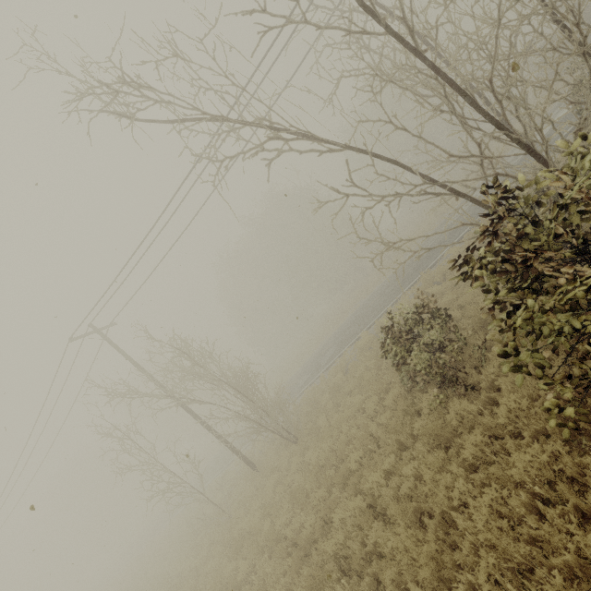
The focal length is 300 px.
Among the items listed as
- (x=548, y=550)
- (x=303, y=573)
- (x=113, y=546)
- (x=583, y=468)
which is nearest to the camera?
(x=548, y=550)

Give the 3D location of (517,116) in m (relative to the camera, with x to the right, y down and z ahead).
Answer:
(3.88, -3.13, 5.17)

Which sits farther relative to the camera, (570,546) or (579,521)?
(579,521)

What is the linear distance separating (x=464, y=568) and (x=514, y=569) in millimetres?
693

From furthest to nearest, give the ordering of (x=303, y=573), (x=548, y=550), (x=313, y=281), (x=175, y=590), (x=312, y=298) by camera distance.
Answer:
(x=312, y=298)
(x=313, y=281)
(x=175, y=590)
(x=303, y=573)
(x=548, y=550)

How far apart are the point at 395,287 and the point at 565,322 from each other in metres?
15.9

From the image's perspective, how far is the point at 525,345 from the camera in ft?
12.5

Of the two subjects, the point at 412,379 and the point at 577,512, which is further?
the point at 412,379

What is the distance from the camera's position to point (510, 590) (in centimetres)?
402

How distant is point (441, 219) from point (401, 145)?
19905 mm

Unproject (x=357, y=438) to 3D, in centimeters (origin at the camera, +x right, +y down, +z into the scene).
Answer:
(201, 459, 952)

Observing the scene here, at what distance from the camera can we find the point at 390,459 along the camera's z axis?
7.54m

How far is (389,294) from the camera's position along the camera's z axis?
1967 centimetres

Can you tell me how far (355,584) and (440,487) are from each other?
285 cm

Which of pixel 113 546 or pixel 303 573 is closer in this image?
pixel 303 573

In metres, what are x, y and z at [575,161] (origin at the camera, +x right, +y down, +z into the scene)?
(3.42, -1.64, 3.60)

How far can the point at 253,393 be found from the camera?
14.8 meters

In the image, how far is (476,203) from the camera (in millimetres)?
6016
